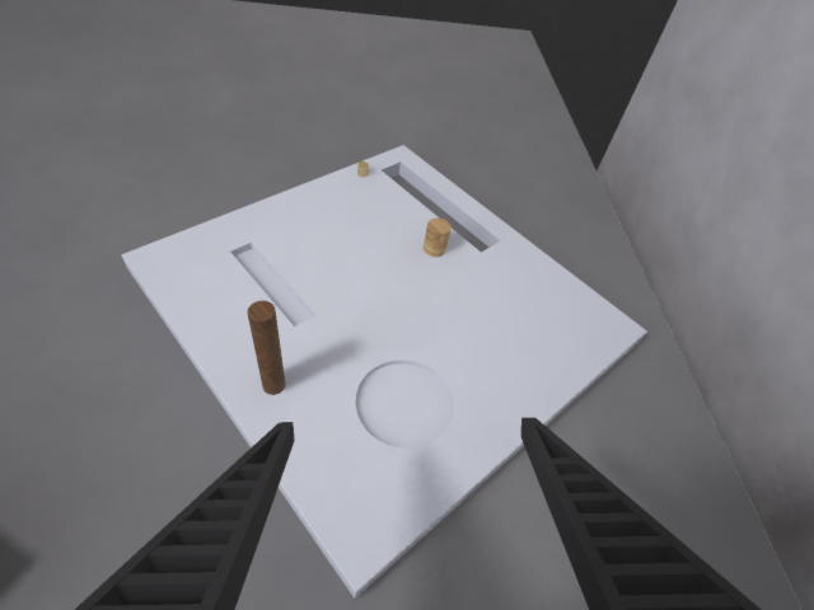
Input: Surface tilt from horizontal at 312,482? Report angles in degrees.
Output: 0 deg
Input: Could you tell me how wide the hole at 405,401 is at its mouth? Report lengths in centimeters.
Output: 4.1 cm
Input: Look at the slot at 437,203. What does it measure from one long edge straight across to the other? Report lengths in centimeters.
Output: 1.6 cm
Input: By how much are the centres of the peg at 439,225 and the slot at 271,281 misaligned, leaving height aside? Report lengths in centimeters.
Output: 8.7 cm
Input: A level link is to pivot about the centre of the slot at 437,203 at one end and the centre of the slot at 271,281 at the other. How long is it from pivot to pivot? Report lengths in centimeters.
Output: 11.0 cm
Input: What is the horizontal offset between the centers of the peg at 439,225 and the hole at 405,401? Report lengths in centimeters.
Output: 9.4 cm
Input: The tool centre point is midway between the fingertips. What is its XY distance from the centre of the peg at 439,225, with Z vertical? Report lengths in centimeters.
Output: 14.1 cm
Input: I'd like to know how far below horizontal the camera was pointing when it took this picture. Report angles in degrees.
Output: 50 deg
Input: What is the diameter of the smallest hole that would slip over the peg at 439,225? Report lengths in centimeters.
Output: 1.2 cm
